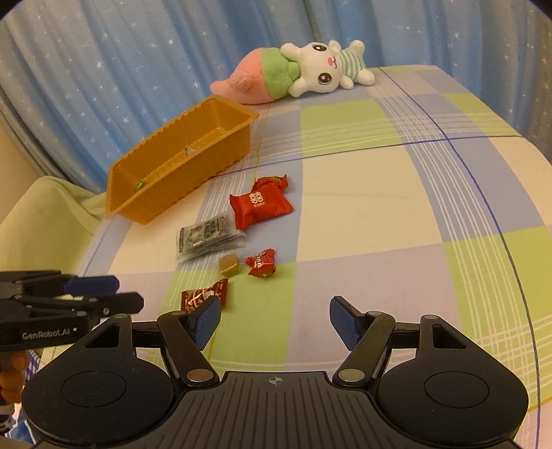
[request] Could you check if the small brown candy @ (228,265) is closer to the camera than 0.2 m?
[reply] No.
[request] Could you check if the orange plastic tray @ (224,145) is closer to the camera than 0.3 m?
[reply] No.
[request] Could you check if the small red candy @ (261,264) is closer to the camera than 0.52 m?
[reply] Yes.
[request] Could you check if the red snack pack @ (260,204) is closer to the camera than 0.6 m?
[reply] Yes.
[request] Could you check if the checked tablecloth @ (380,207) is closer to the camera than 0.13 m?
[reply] No.
